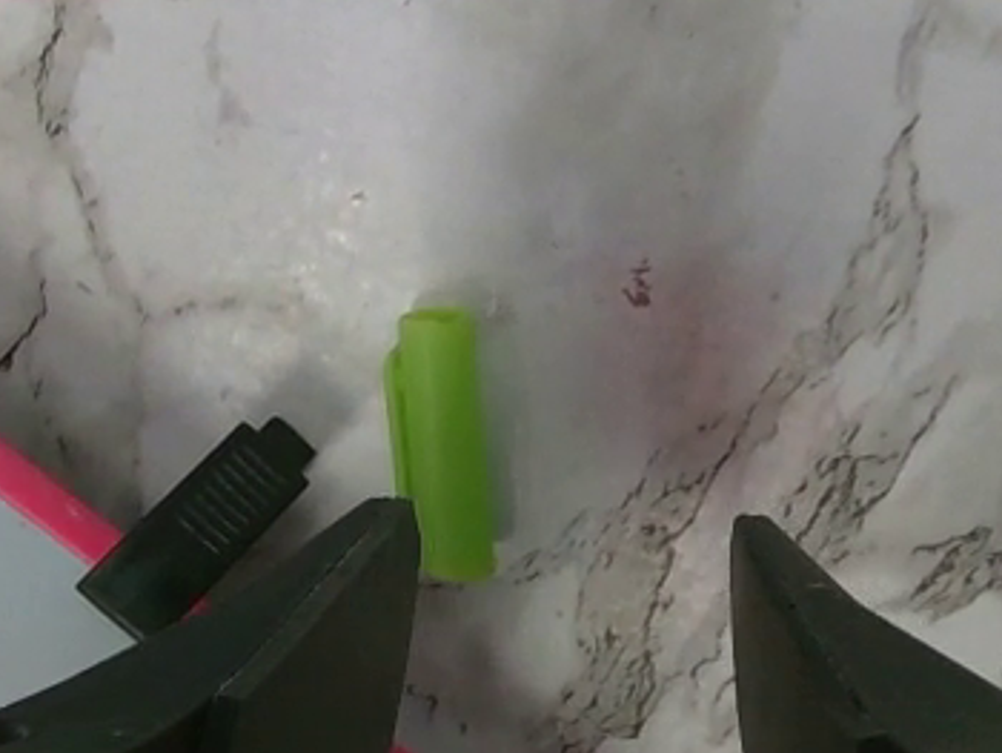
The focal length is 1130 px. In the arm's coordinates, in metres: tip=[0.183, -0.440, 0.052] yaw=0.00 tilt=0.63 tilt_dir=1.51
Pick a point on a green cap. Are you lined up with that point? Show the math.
Green cap: pixel (433, 370)
Where the gripper would land if lowered vertically: (561, 466)
Offset right in the picture: about -0.019 m
Offset up in the picture: about 0.018 m
Picture right, in the arm's axes = (cos(yaw), sin(yaw)) = (cos(0.00), sin(0.00)) = (1.000, 0.000)
Picture up, in the arm's axes = (-sin(yaw), cos(yaw)) = (0.000, 1.000)
Move = offset right * picture right + offset up * picture up = -0.019 * (1.000, 0.000) + 0.018 * (0.000, 1.000) = (-0.019, 0.018) m
New position = tip + move = (0.183, -0.440) + (-0.019, 0.018) = (0.164, -0.422) m
Length of the move = sqrt((-0.019)^2 + 0.018^2) = 0.026 m
Lined up (within 0.02 m)? 0.026 >= 0.02, so no
